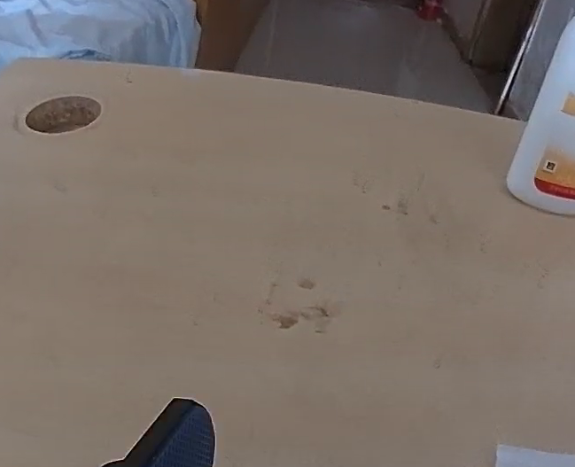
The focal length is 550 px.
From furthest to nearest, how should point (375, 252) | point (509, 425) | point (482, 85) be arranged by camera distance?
point (482, 85) → point (375, 252) → point (509, 425)

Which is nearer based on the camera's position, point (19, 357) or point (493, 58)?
point (19, 357)

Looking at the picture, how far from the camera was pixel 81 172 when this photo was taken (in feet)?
1.035

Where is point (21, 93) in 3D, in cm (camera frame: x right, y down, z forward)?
(-21.9, -10.8, 39.1)

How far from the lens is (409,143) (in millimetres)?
385

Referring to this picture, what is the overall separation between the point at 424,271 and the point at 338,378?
87 mm

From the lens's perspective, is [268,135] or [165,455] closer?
[165,455]

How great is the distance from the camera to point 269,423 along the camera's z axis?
19.8cm

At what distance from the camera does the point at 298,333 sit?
23.5 cm

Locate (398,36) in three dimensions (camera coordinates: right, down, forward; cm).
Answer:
(62.8, -120.2, 312.7)

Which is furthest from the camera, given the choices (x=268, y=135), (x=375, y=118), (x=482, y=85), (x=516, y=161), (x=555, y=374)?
(x=482, y=85)

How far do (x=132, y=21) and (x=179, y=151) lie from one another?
1.043m

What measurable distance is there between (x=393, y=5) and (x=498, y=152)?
3.763m

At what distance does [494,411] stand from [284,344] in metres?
0.093

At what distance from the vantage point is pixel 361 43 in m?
2.908

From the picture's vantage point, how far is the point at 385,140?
1.266 feet

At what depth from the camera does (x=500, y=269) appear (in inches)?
11.13

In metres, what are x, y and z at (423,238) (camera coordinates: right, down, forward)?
(0.076, 0.003, 0.297)

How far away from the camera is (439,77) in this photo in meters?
2.667

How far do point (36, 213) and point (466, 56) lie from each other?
3.063 m

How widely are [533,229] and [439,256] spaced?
80 mm

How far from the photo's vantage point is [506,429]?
0.199 metres

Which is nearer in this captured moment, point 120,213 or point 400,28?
point 120,213
